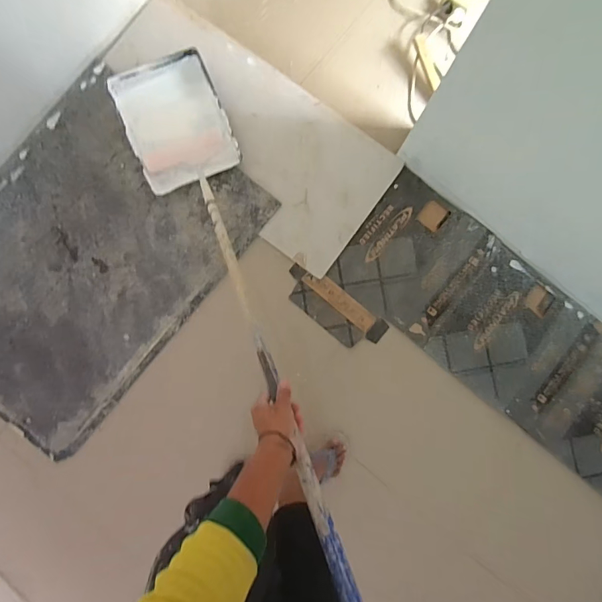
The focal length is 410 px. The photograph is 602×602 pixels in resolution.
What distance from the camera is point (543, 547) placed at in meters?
1.210

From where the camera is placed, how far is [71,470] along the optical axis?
1216mm

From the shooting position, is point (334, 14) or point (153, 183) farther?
point (334, 14)

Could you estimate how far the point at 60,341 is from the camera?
3.990 feet

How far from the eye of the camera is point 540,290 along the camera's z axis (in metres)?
1.260

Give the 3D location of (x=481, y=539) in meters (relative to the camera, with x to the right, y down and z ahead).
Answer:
(0.543, 0.716, 1.230)

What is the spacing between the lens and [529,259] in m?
1.291

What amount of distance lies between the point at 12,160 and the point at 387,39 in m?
1.244

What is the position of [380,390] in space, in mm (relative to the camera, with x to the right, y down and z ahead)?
(235, 266, 1213)

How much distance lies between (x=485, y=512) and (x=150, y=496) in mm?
1008

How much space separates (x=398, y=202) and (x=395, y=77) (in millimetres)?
408

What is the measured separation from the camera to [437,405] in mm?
1219

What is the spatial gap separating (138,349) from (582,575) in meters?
1.475

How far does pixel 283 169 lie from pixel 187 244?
371mm

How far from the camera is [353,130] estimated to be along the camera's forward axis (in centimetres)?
122.3

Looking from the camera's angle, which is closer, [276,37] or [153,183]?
[153,183]

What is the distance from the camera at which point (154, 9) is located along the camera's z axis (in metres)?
1.288

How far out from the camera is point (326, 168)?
1.240 meters

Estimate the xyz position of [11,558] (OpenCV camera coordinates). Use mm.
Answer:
(-881, 784, 1246)

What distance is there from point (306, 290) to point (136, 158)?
2.060ft
